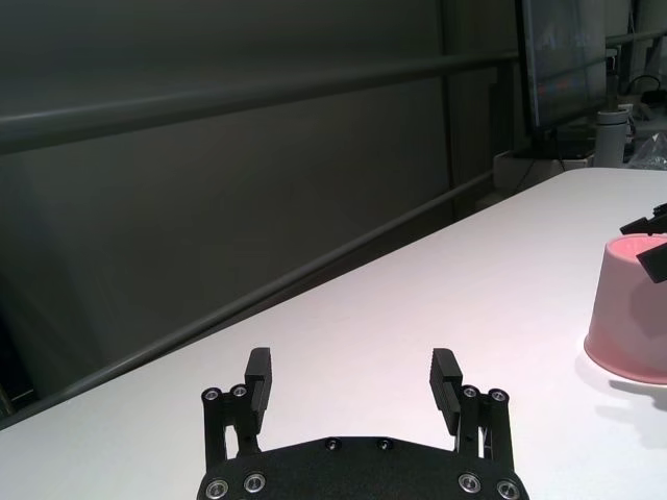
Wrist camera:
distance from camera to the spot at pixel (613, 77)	64 inches
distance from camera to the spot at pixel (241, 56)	34 inches
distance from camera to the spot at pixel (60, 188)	26 inches
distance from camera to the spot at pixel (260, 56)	35 inches
